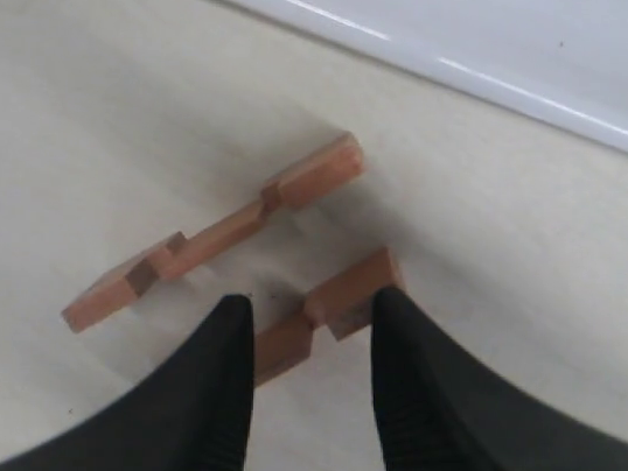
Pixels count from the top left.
Give me the range from the camera to the spot at pixel (225, 301). I need it in m.
Answer: Approx. 0.112 meters
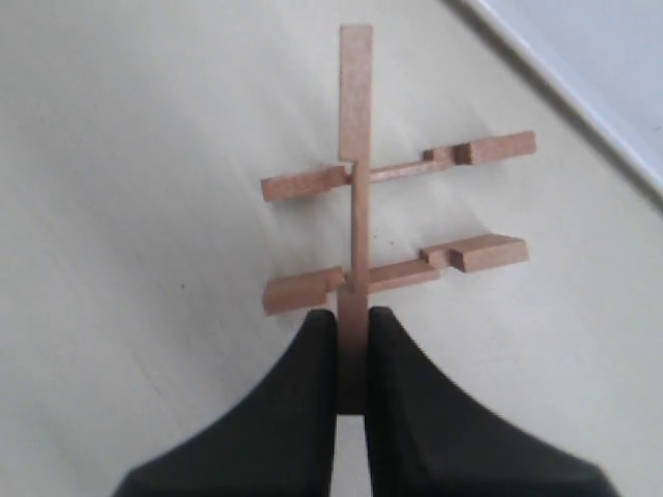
Give me the range from the camera to the spot at pixel (650, 148). I need it in m.
Answer: Approx. 0.168 meters
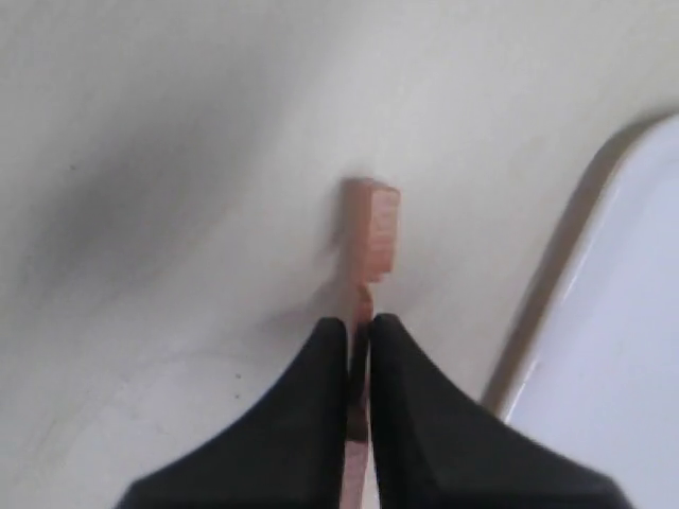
Give me the range from the camera to the spot at pixel (624, 150). I need it in m.
Answer: Approx. 0.141 meters
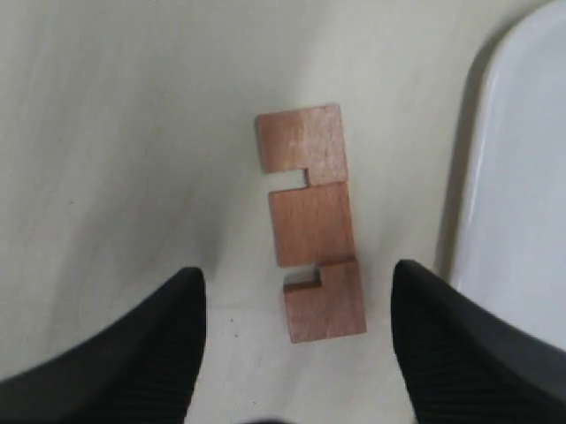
Give me the range from the camera to the spot at pixel (306, 133). I need it in m.
Answer: Approx. 0.139 meters
